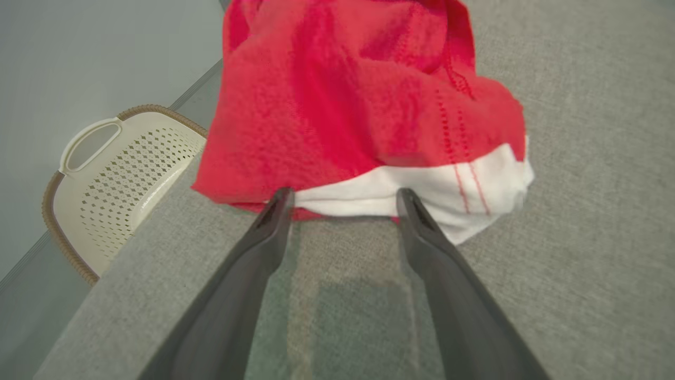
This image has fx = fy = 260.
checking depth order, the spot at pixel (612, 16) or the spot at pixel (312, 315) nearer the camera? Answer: The closer one is the spot at pixel (312, 315).
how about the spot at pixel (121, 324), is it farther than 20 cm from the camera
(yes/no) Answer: no
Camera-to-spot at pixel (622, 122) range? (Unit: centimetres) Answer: About 12.2 cm from the camera.
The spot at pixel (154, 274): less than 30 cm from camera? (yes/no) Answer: yes
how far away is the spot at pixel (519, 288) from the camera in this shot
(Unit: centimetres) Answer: Maybe 9.7 cm.
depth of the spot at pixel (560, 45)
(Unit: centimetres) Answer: Depth: 15.1 cm.
